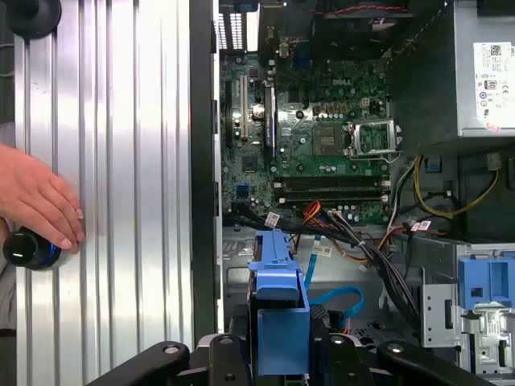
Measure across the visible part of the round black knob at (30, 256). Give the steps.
Real span: about 4.4 cm
Edges: (25, 268), (40, 236)
Span in pixels = sqrt((40 - 25)^2 + (268 - 236)^2) = 35 px
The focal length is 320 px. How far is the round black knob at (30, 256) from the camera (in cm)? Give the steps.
Depth = focal length * real span / span in pixels = 320 * 4.4 / 35 = 40.2 cm
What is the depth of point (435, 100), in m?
0.345
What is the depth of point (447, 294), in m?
0.303
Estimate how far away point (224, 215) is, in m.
0.421
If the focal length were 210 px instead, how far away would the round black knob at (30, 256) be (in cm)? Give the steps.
Depth = focal length * real span / span in pixels = 210 * 4.4 / 35 = 26.4 cm
